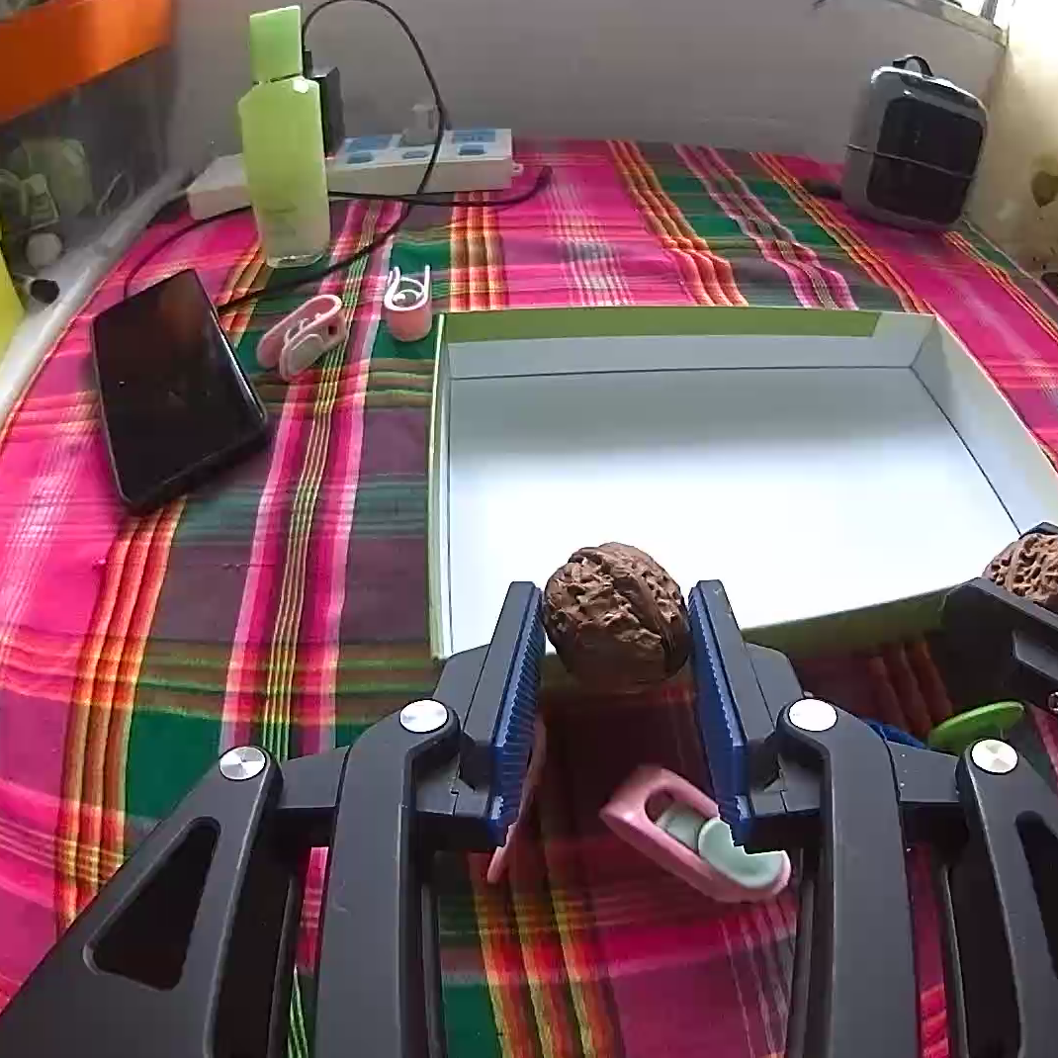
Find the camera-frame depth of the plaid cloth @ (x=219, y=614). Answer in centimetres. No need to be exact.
I'd say 17 cm.

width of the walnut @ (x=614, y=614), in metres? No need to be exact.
Approximately 0.03 m.

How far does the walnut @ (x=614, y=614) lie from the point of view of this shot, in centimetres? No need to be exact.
The camera is 11 cm from the walnut @ (x=614, y=614).

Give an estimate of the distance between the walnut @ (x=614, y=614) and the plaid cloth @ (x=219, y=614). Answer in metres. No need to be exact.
Roughly 0.15 m in a straight line.

